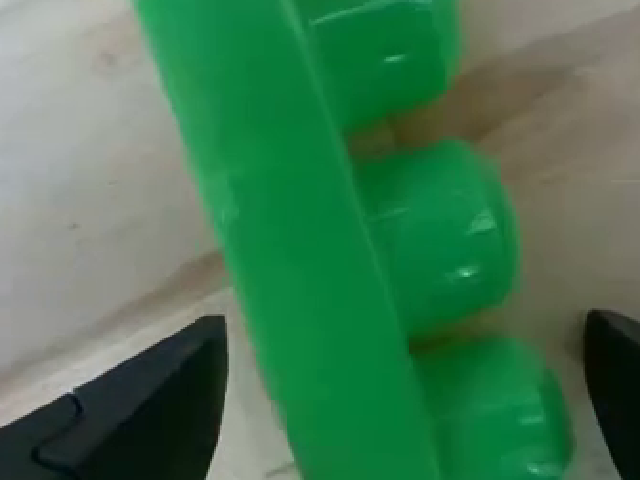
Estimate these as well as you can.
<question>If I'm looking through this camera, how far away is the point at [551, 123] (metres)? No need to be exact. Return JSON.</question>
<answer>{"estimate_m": 0.10}</answer>
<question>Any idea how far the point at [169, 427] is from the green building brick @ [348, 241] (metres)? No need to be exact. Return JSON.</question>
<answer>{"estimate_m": 0.03}</answer>
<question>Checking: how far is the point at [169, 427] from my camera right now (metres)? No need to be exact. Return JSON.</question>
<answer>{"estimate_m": 0.08}</answer>
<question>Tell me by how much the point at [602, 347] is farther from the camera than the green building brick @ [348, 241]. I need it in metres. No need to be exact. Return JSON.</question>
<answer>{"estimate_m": 0.02}</answer>
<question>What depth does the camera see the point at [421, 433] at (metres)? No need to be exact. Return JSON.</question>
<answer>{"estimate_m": 0.08}</answer>
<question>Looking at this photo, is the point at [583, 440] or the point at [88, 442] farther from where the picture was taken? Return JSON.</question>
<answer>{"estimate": "point at [583, 440]"}</answer>
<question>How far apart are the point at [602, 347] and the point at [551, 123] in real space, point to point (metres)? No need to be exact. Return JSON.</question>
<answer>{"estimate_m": 0.04}</answer>
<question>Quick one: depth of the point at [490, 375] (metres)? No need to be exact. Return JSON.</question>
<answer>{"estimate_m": 0.09}</answer>
